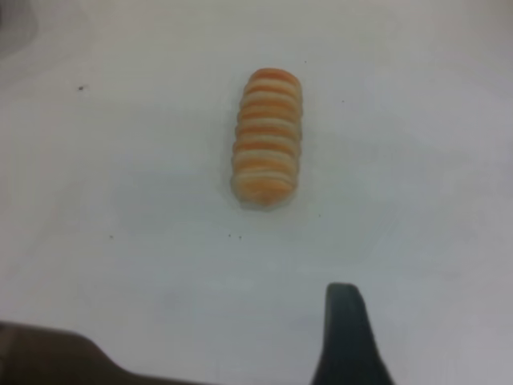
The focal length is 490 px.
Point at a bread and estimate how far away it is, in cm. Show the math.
Position in the image: (266, 146)
Edges: (236, 134), (300, 139)
Apparent size = √((300 - 236)² + (139 - 134)²) = 64 px
Physical size ≈ 6.2 cm
Depth = focal length × physical size / apparent size = 490 × 6.2 / 64 = 47.5 cm
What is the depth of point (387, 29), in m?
0.577
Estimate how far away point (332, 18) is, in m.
0.581
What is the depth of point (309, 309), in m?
0.428
